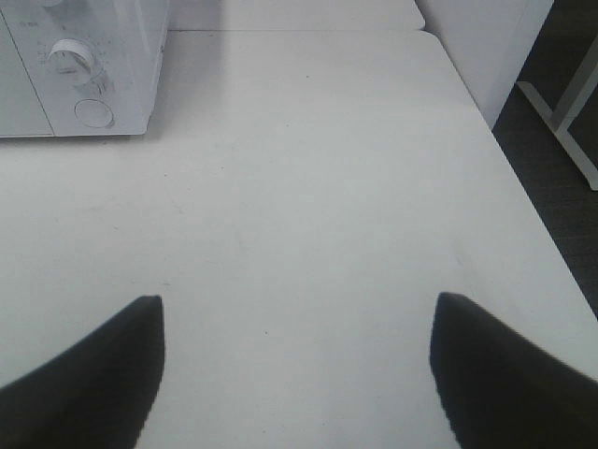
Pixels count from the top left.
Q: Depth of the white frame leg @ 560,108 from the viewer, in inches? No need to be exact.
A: about 63 in
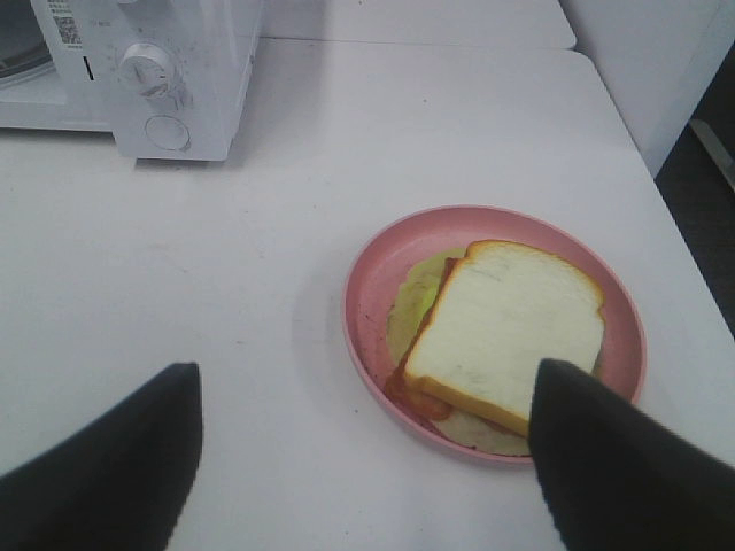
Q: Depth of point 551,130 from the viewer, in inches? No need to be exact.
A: about 23 in
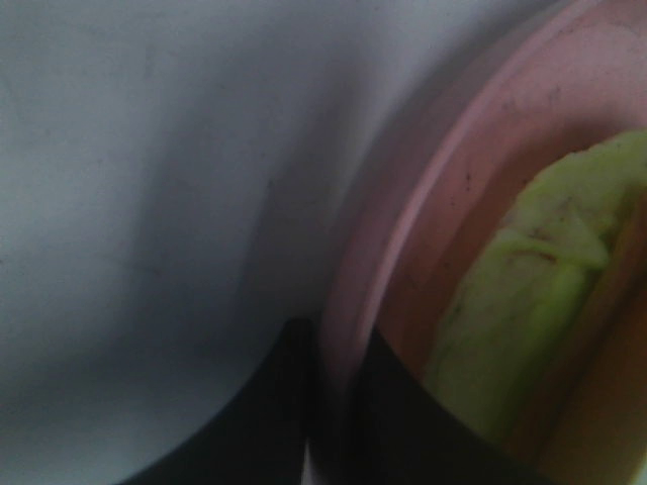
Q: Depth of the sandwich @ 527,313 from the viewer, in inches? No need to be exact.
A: about 5 in
